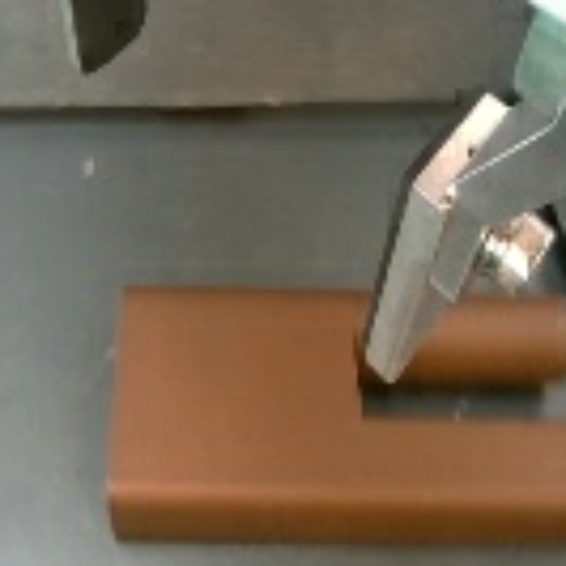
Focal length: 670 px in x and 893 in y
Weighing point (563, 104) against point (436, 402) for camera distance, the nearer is point (563, 104).
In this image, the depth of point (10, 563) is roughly 19.2 centimetres.
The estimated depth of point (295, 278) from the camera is 25.5 centimetres.
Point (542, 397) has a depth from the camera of 24.4 centimetres.
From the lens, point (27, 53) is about 26.7 centimetres away.
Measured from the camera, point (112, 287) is 24.3 centimetres away.
